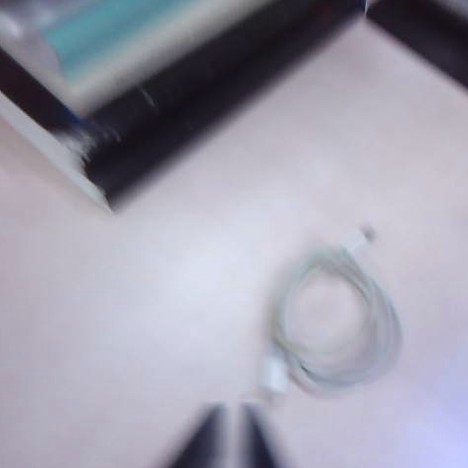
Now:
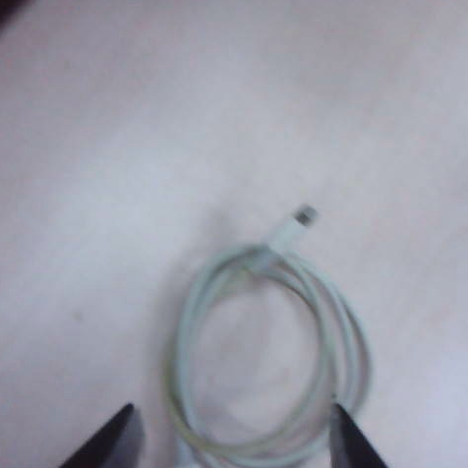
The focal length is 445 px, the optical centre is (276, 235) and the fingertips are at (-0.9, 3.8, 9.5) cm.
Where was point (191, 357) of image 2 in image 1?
[292, 307]
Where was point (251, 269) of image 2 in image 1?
[334, 263]
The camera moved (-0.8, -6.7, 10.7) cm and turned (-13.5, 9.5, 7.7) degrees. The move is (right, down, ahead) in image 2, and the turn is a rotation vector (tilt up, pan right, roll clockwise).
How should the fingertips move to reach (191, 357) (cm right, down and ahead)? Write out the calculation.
In image 1: (292, 307)
Lens distortion: small
With the camera's turn undone = (292, 307) rotated by (13.5, -9.5, -7.7) degrees = (220, 204)
Parallax in y = 204 − 357 = -153 px
Pixels from centre = 204 − 235 = -31 px
Depth = (focal length × move down − pixels from centre × move ahead) / parallax = (445 × (-6.7) − (-31) × 10.7) / (-153) = (-2981.5 − (-331.7)) / (-153) = -2649.8 / (-153) = 17.3 cm
Right of the camera = (x − centre x) × depth / focal length = (191 − 276) × 17.3 / 445 = -3.3 cm
Down from the camera = (y − centre y) × depth / focal length = (357 − 235) × 17.3 / 445 = 4.7 cm
Offset = (right, down, depth) − fingertips = (-3.3, 4.7, 17.3) − (-0.9, 3.8, 9.5) = (-2.4, 0.9, 7.8) cm
Would the fingertips close on that exact spot? no
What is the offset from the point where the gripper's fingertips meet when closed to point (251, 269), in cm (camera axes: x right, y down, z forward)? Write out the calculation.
In image 1: (334, 263)
Lens distortion: small
With the camera's turn undone = (334, 263) rotated by (13.5, -9.5, -7.7) degrees = (256, 154)
Parallax in y = 154 − 269 = -115 px
Pixels from centre = 154 − 235 = -81 px
Depth = (focal length × move down − pixels from centre × move ahead) / parallax = (445 × (-6.7) − (-81) × 10.7) / (-115) = (-2981.5 − (-866.7)) / (-115) = -2114.8 / (-115) = 18.4 cm
Right of the camera = (x − centre x) × depth / focal length = (251 − 276) × 18.4 / 445 = -1.0 cm
Down from the camera = (y − centre y) × depth / focal length = (269 − 235) × 18.4 / 445 = 1.4 cm
Offset = (right, down, depth) − fingertips = (-1.0, 1.4, 18.4) − (-0.9, 3.8, 9.5) = (-0.1, -2.4, 8.9) cm
Would the fingertips close on that exact spot? no
